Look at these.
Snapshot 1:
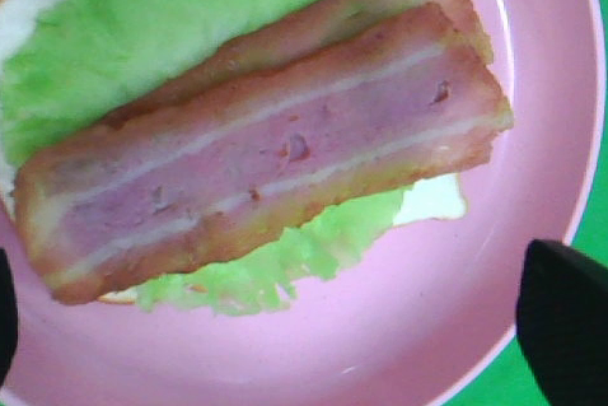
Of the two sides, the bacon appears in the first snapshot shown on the left.
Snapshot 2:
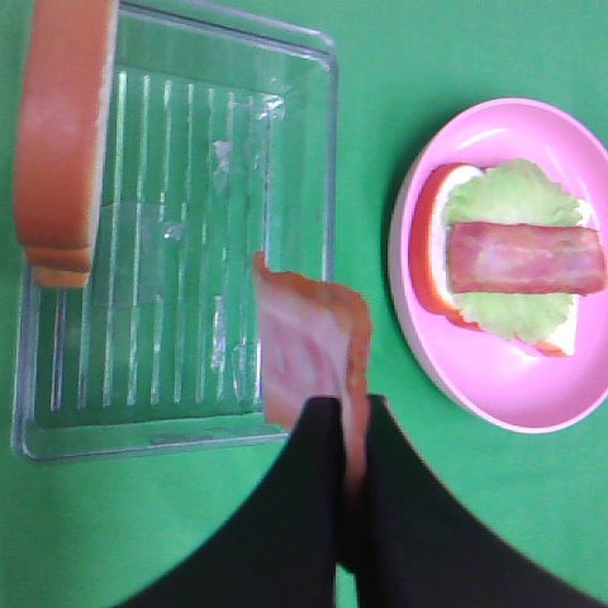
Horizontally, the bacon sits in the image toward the right.
